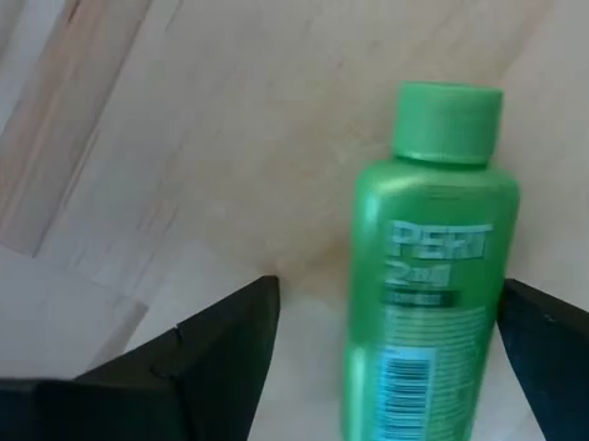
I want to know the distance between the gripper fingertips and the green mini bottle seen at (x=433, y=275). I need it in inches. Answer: 1 in
